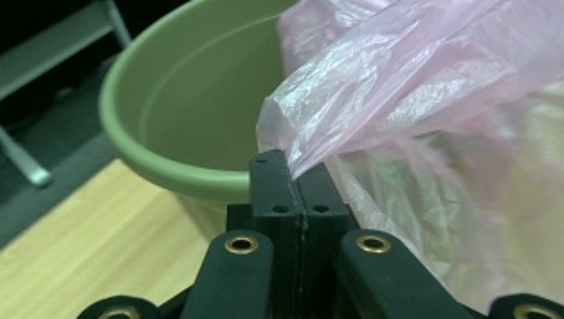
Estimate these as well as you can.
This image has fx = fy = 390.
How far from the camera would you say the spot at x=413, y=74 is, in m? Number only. 0.125
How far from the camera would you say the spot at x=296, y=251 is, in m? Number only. 0.086
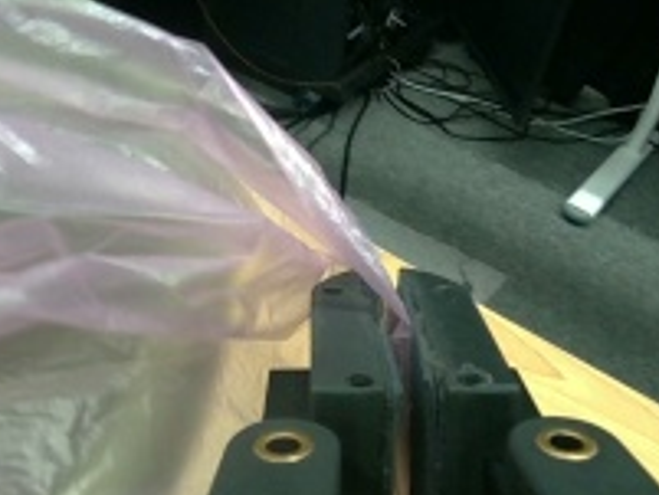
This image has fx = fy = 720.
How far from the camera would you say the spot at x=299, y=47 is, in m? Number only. 1.574
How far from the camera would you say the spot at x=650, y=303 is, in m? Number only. 1.416
